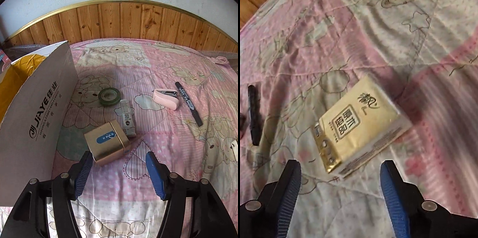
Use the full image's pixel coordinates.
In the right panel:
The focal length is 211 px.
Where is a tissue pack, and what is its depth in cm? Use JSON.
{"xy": [363, 127], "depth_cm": 15.4}
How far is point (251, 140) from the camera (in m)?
0.30
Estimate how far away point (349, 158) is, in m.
0.16
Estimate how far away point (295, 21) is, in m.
0.38
